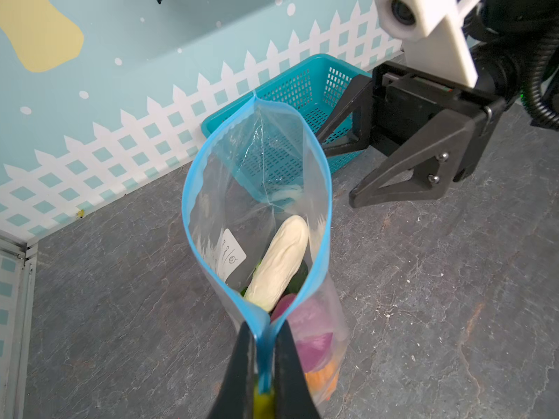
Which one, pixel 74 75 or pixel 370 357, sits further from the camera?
pixel 74 75

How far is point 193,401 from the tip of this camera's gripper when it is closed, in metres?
0.350

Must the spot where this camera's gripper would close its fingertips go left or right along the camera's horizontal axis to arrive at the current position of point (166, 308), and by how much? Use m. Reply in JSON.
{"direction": "left", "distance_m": 0.197}

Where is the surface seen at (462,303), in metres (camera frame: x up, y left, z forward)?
(-0.131, -0.269, 0.375)

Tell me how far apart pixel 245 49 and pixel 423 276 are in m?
0.548

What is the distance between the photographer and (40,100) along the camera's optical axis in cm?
38.6

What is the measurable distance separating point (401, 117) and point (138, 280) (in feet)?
1.612

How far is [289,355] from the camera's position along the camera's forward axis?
0.251 ft

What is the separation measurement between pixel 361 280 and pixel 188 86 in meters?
0.510

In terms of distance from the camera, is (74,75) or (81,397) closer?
(81,397)

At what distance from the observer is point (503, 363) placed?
0.337 m

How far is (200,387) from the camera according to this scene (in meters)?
0.351

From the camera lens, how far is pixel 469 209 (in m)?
0.448

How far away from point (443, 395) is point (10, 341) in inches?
30.58

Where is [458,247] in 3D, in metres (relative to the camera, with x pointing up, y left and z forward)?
(-0.058, -0.295, 0.416)

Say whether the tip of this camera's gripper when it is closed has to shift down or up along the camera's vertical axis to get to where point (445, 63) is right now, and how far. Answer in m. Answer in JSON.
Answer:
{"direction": "up", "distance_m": 0.143}

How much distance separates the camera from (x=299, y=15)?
0.528m

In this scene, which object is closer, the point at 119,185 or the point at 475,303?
the point at 475,303

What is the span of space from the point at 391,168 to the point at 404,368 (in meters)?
0.307

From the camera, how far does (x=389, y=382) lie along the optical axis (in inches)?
13.25

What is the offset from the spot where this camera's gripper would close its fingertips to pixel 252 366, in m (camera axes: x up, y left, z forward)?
(0.002, 0.001, -0.020)

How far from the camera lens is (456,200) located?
0.457 meters

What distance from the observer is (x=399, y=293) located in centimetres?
39.0

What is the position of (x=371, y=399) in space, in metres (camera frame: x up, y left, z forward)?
(-0.236, -0.120, 0.329)

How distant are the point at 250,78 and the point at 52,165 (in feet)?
1.569
